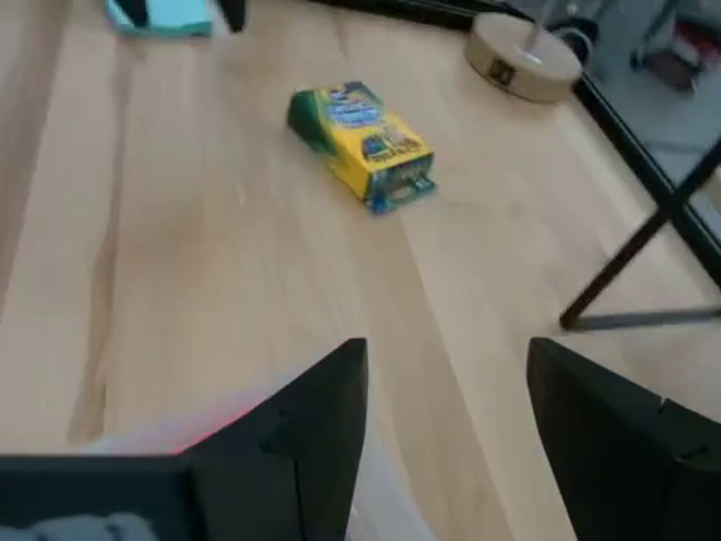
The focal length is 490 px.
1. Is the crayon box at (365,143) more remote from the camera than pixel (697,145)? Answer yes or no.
No.
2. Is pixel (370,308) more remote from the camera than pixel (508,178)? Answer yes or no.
No.
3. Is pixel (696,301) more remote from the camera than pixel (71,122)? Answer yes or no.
Yes.
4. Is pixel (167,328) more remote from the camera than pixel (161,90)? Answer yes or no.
No.
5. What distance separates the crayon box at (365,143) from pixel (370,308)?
My estimate is 13.1 cm.
